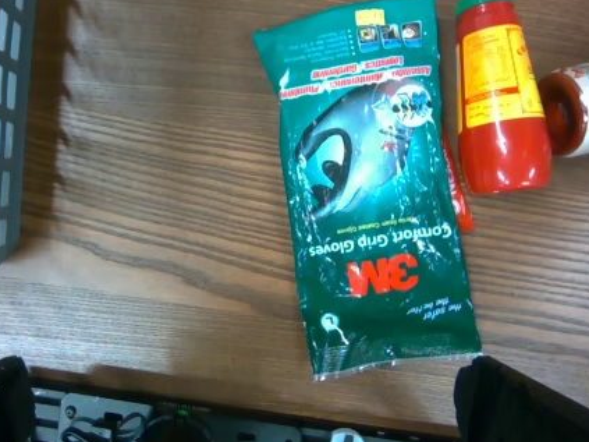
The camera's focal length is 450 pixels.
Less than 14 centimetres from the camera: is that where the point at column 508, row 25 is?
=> No
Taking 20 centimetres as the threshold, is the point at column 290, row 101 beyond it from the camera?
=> Yes
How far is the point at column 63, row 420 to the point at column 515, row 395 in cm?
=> 37.0 centimetres
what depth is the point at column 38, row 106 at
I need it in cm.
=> 36.1 centimetres
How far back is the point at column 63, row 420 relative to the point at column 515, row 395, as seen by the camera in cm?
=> 26.2 centimetres
